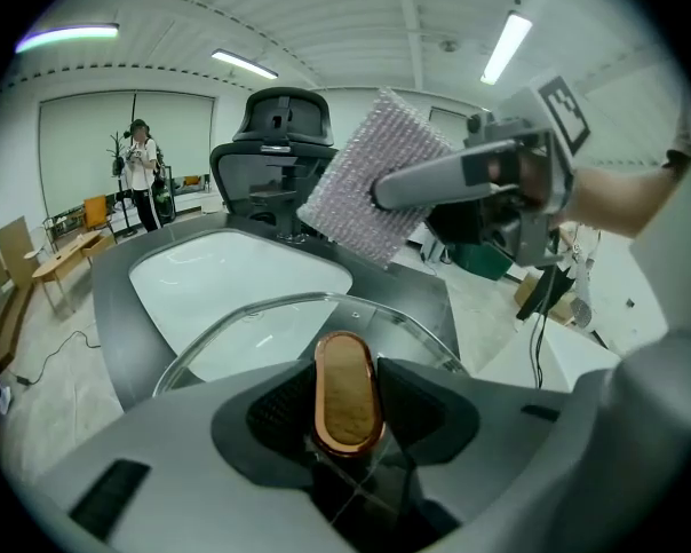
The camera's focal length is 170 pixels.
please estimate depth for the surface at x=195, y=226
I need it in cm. 43.5 cm
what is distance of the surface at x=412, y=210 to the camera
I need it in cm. 12.4 cm
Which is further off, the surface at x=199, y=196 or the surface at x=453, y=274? the surface at x=199, y=196
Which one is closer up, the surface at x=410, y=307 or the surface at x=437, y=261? the surface at x=410, y=307
